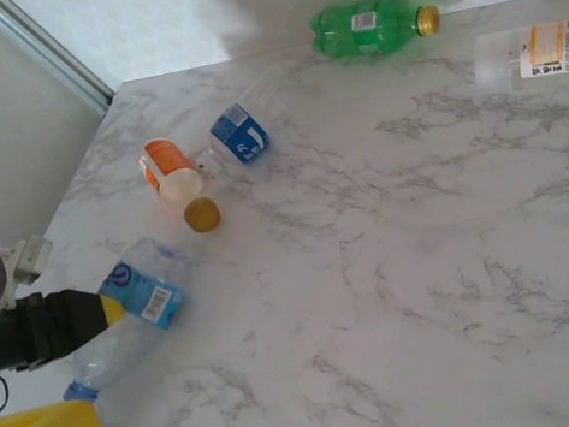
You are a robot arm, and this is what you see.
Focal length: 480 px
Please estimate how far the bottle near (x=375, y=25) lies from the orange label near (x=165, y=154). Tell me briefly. roughly 11.9in
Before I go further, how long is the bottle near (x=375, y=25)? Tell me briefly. Roughly 6.1in at its longest.
